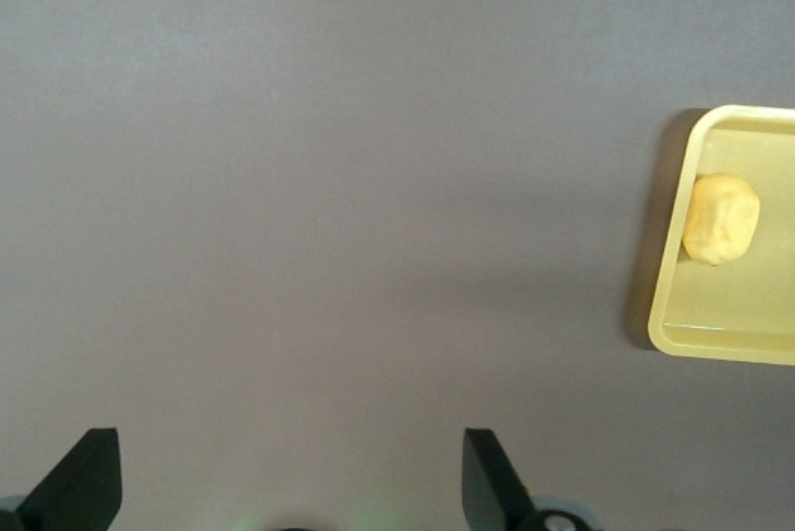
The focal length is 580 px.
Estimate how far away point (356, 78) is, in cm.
59.1
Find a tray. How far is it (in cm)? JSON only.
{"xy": [731, 337], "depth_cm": 62.8}
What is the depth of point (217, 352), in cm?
66.5
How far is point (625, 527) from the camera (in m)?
0.684
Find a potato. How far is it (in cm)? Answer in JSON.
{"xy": [720, 218], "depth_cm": 57.0}
